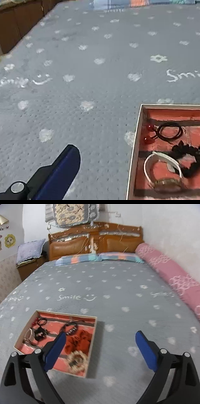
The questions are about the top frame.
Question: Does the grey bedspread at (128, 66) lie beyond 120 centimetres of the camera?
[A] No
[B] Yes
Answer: A

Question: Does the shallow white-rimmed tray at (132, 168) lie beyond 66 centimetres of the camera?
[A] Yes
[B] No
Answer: B

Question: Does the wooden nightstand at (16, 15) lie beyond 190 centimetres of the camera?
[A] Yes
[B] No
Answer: B

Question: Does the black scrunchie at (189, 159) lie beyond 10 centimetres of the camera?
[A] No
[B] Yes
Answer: B

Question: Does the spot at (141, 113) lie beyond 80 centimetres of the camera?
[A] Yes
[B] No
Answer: B

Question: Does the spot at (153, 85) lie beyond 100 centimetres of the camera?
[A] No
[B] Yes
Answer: A

